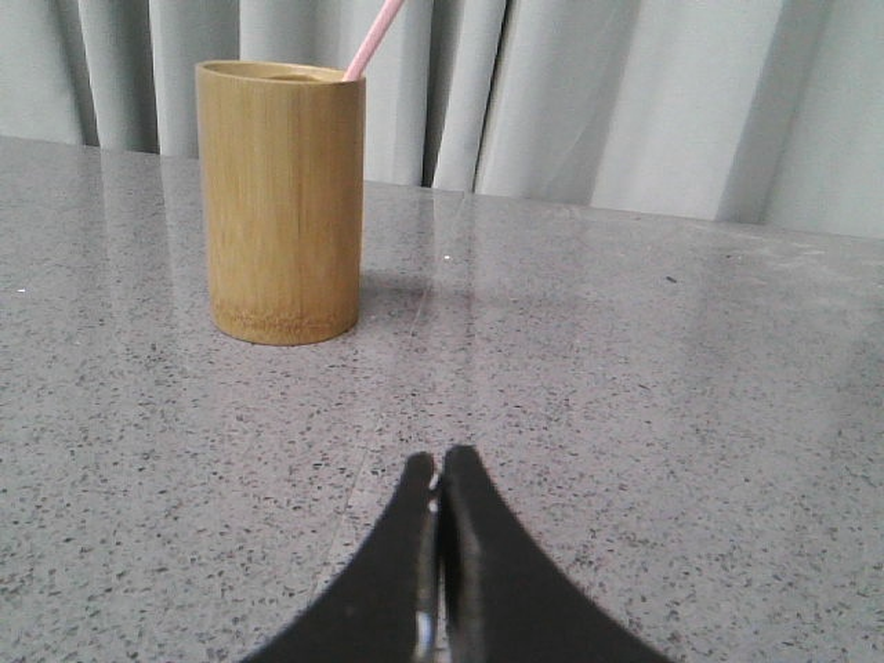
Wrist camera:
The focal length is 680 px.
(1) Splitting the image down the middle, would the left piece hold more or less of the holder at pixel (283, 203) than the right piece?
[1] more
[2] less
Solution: 1
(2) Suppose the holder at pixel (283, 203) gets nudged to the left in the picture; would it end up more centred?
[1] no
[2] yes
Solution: 1
